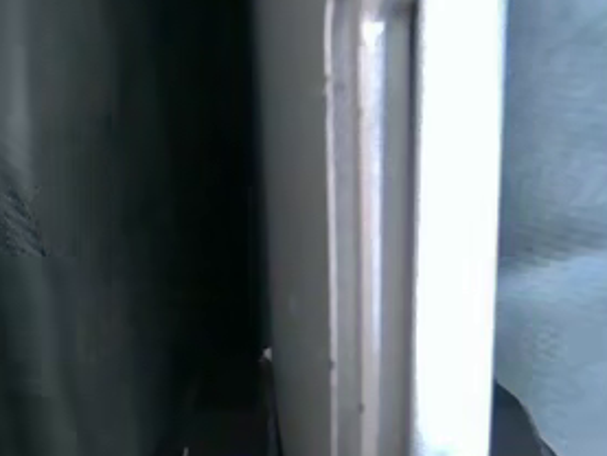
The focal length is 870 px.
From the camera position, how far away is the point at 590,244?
4.09 inches

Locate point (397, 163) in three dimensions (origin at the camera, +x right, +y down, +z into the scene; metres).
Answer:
(0.006, -0.004, 0.057)

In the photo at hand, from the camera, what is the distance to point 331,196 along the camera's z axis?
58 mm

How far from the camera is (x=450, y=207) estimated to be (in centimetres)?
5.7

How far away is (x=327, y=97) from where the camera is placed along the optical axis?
0.189ft

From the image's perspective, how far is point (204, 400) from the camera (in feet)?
0.238

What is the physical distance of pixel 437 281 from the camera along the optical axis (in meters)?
0.058

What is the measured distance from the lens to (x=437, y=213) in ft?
0.187

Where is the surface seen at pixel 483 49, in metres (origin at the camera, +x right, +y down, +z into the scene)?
(0.012, -0.012, 0.058)

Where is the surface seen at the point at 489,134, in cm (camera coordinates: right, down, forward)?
(1.2, -0.6, 5.7)

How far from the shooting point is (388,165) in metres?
0.057

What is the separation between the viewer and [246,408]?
0.072 metres
